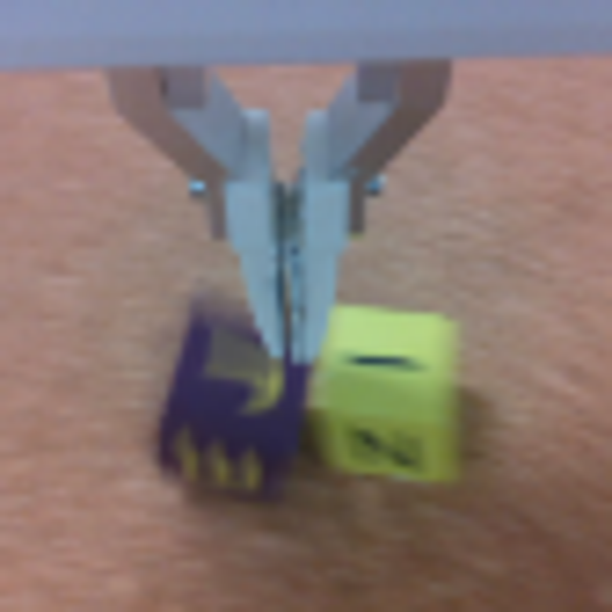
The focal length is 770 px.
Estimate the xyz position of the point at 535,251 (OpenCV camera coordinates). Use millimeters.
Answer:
(77, -19, 267)

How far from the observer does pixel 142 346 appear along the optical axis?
26.6 cm

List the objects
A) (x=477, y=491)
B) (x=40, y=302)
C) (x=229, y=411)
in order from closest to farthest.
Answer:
(x=229, y=411) < (x=477, y=491) < (x=40, y=302)

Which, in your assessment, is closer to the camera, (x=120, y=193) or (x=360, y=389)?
(x=360, y=389)

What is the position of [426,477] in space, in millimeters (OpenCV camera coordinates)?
(32, 48, 218)

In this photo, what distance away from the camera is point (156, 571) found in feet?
0.715

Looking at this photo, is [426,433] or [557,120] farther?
[557,120]

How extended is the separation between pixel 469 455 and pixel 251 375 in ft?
0.247

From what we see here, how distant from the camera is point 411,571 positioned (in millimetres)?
207

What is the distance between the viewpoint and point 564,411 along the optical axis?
0.228 metres

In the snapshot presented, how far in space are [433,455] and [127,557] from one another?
9.3 cm

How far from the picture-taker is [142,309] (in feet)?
0.905

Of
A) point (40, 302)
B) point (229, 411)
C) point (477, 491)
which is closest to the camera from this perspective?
point (229, 411)

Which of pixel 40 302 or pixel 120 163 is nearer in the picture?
pixel 40 302

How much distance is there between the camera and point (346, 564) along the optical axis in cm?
21.1

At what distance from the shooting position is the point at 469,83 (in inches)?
12.85

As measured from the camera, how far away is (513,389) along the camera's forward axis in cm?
23.5

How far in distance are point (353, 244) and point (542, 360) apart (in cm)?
8.0

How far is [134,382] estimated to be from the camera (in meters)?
0.257

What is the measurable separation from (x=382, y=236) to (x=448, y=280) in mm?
31

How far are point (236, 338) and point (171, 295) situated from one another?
0.300 feet

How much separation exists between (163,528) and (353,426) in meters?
0.067

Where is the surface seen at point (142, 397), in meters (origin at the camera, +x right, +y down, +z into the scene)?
(-0.056, 0.030, 0.253)
